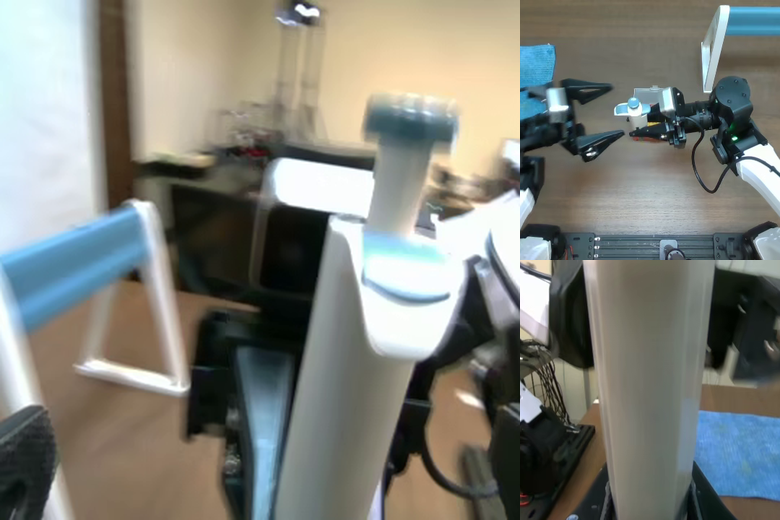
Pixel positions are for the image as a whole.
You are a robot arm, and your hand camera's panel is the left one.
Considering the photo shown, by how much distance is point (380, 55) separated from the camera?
3638 millimetres

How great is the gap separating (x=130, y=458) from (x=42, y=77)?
0.66m

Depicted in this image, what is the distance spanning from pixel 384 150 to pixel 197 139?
12.306ft

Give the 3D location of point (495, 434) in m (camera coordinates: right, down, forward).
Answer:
(0.046, 0.034, 0.089)

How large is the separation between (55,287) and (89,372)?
322 mm

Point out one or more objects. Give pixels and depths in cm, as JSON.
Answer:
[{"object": "pipette", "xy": [365, 334], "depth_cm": 10.5}, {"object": "stand", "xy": [77, 267], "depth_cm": 48.8}]

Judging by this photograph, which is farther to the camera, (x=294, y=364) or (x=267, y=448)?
(x=294, y=364)

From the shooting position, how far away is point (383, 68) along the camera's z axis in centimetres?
365.6

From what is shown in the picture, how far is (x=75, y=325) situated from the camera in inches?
34.61

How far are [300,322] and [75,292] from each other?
35.6 cm

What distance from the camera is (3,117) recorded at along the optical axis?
2.445ft

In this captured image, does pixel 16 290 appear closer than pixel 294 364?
No

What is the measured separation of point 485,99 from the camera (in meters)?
3.47

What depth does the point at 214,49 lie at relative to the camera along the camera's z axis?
379.4cm

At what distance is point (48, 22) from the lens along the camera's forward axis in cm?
82.0

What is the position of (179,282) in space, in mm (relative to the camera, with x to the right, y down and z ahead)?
(-244, 69, 1437)

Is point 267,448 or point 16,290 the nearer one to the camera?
point 267,448

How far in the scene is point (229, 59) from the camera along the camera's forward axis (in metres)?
4.03
